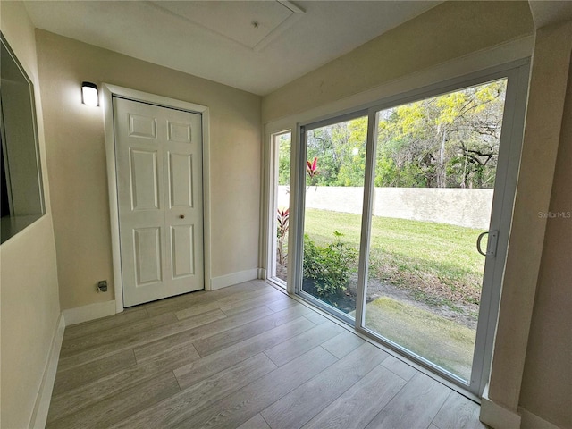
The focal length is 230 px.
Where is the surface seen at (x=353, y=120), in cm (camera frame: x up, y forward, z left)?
(88, 218, -63)

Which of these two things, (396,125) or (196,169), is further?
(196,169)

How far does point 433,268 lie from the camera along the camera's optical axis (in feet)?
5.64

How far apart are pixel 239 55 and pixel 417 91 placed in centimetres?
158

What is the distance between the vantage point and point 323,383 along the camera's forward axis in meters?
1.56

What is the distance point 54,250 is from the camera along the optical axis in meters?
1.99

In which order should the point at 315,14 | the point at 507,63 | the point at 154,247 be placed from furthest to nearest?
the point at 154,247, the point at 315,14, the point at 507,63

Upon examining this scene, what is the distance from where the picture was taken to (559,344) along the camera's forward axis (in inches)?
44.9

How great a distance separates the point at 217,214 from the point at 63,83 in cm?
178

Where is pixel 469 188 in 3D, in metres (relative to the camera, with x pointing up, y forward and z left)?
(0.17, 1.51, -1.19)

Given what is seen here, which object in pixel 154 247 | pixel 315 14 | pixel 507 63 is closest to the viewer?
pixel 507 63

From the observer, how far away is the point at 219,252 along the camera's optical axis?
2986 mm

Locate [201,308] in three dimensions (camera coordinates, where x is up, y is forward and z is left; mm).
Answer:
(-1004, 2484, 900)

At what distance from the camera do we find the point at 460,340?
5.41 ft

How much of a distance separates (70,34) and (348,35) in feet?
7.41

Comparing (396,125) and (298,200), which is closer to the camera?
(396,125)

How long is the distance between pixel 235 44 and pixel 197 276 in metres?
2.48

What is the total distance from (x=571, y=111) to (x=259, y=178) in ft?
8.92

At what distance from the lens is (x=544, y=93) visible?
3.60 ft

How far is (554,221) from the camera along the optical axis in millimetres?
1128

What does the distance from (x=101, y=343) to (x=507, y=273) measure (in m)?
2.84

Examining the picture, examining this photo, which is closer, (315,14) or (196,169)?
(315,14)

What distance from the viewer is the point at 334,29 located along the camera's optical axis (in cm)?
177
